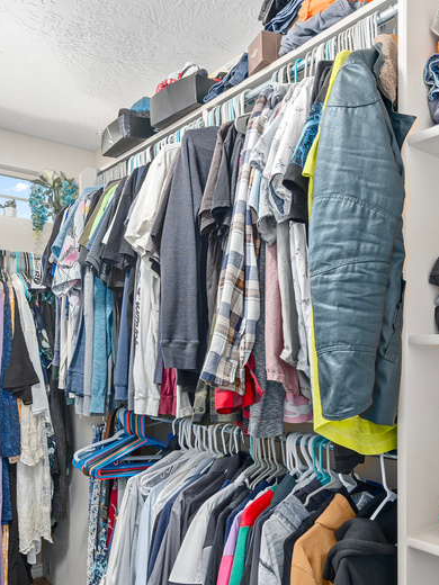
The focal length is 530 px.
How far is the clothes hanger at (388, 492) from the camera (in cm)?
123.6
